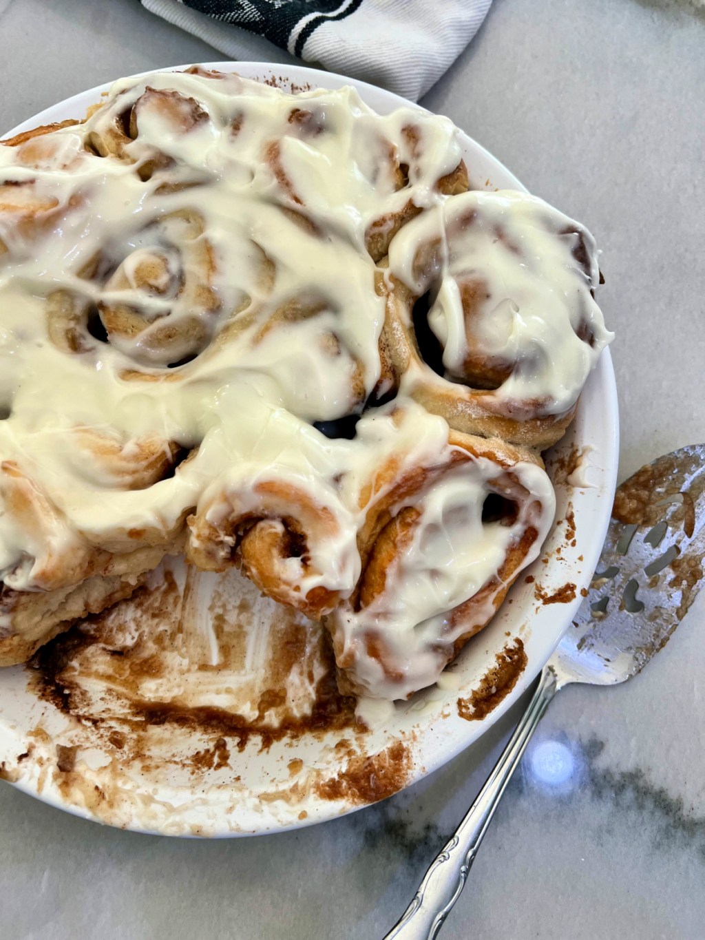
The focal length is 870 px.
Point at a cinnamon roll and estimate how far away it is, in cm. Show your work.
Position in the image: (435, 558)
Endpoints: (359, 693), (503, 442)
Span in pixels = sqrt((503 - 359)^2 + (693 - 442)^2) = 289 px
Physical span ≈ 10.0 cm
Distance = focal length * physical span / span in pixels = 870 * 10.0 / 289 = 30.1 cm
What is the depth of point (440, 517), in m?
0.295
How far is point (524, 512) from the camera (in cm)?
30.9
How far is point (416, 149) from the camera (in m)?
0.313
